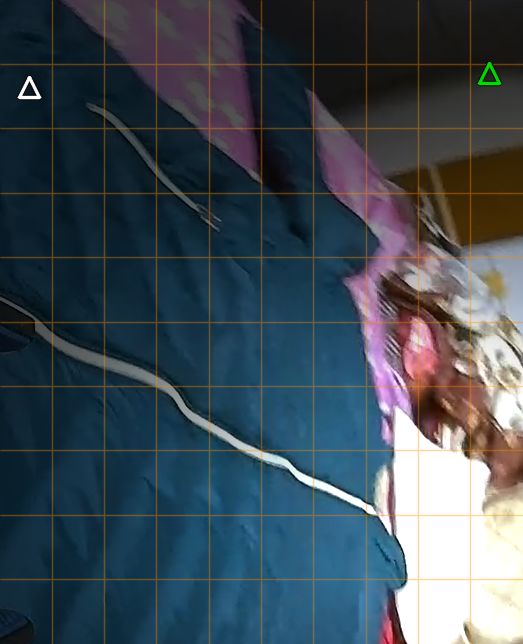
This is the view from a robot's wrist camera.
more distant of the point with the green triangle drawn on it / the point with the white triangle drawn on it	the point with the green triangle drawn on it
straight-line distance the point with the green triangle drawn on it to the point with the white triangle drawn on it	192 cm
